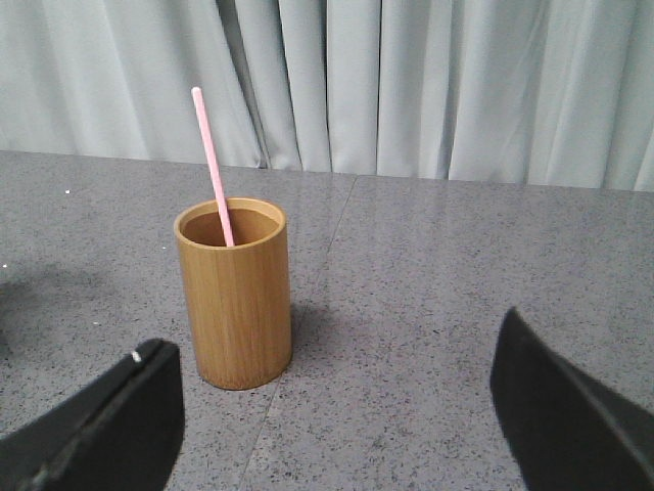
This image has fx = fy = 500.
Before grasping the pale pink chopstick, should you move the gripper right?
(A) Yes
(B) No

(B)

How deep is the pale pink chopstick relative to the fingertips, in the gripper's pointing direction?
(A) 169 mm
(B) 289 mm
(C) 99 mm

(B)

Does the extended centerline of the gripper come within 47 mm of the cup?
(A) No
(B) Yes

(A)

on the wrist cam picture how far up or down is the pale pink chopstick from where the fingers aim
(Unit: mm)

10 mm up.

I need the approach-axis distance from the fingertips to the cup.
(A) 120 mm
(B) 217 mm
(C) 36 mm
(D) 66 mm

(B)

